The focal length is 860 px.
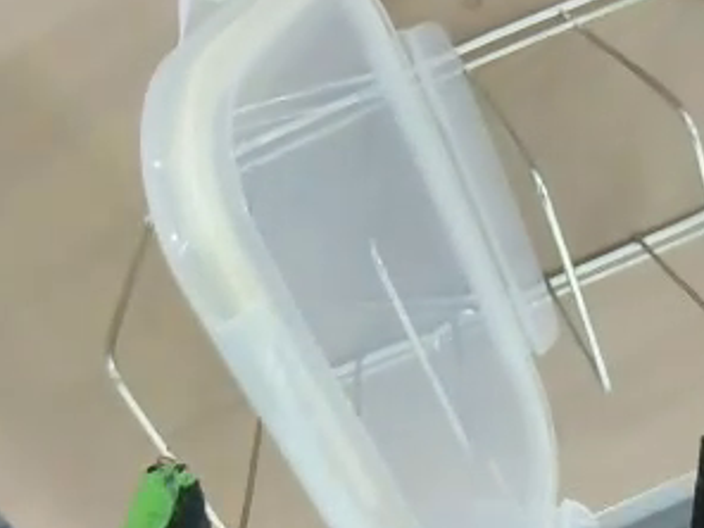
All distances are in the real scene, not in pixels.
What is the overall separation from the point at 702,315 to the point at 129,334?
220mm

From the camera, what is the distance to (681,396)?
0.33 meters

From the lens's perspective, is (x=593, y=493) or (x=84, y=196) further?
(x=593, y=493)

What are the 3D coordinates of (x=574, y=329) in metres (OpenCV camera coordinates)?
(0.083, 0.025, 0.316)

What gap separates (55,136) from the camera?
11.62 inches

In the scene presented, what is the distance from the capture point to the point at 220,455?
34.3 cm

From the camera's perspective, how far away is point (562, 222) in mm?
301

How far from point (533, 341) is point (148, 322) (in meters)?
0.15

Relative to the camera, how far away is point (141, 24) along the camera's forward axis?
0.28 metres

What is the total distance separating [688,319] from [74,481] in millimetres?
262

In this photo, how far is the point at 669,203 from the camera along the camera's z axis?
296 mm

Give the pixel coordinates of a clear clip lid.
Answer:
[365, 338]

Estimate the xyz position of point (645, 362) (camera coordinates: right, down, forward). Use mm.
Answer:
(114, 39, 321)

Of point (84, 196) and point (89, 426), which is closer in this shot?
point (84, 196)

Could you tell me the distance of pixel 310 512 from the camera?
0.35 metres

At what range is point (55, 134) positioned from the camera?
0.29 m

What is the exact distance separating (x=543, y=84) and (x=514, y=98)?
0.036 feet
